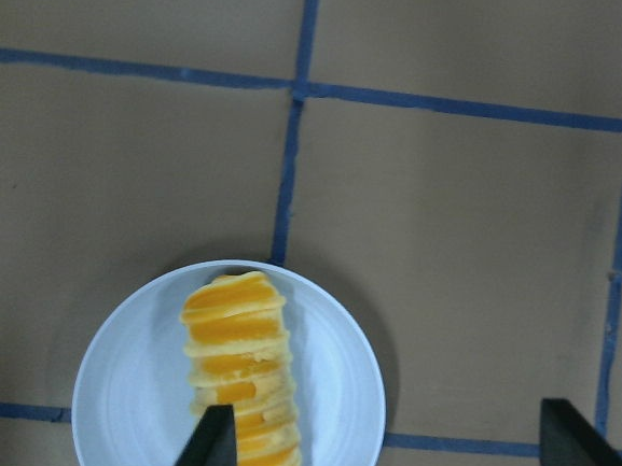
> In the tool frame, what's the up-or-down component of the offset to the plate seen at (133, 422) from the tool axis, in centimetres?
down by 9.3 cm
> Is the plate right of the gripper or left of it?
left
> What's the camera depth reading for the plate, in centimetres?
34.6 cm
